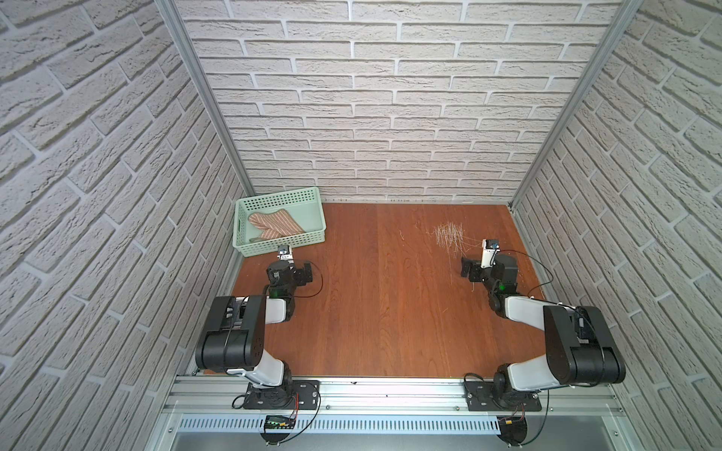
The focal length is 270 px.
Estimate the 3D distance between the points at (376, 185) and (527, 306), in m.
0.772
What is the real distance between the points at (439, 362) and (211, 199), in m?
0.915
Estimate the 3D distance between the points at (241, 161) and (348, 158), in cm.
42.8
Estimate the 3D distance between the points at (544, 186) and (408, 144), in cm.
56.0
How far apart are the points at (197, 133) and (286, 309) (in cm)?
62.2
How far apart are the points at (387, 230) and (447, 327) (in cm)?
44.4
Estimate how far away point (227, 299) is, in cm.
51.2
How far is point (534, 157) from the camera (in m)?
1.080
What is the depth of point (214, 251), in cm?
96.4
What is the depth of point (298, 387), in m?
0.761
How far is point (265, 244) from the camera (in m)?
1.008
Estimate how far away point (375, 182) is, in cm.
119.2
